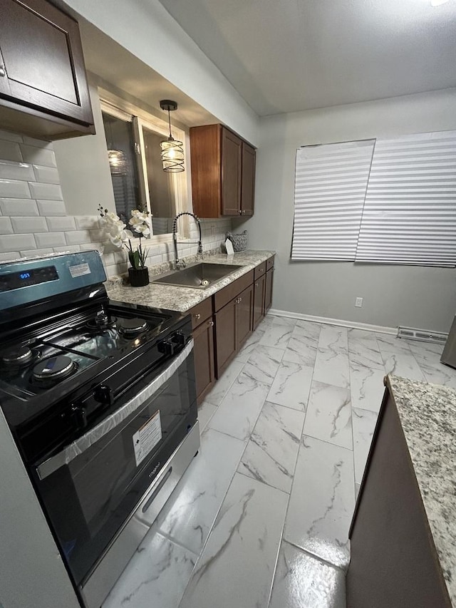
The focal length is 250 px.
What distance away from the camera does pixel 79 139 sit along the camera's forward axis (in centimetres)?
142

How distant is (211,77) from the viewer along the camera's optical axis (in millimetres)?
1884

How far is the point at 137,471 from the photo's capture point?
3.32ft

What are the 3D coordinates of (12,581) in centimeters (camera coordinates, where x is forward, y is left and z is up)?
(52, 46, -59)

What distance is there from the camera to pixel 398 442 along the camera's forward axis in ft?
2.04

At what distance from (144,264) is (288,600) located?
6.00 ft

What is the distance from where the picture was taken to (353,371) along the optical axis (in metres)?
2.34

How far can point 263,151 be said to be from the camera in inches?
120

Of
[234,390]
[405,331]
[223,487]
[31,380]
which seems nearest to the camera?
[31,380]

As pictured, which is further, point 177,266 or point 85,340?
point 177,266

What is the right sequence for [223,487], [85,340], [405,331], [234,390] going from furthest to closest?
[405,331] > [234,390] > [223,487] > [85,340]

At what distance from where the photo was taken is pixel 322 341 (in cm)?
289

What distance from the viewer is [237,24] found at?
147 cm

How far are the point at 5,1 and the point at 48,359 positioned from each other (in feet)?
3.89

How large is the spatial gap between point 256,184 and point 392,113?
151 cm

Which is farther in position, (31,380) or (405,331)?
(405,331)

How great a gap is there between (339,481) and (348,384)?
94 cm

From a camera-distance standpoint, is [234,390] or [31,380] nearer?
[31,380]

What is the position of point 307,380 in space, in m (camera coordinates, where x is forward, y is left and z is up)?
(2.21, -0.71, -0.69)

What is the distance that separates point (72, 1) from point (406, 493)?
190 cm

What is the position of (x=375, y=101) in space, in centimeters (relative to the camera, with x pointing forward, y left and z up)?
(249, -149, 204)

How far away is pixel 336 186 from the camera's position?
2816 millimetres

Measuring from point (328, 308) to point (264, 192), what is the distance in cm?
171
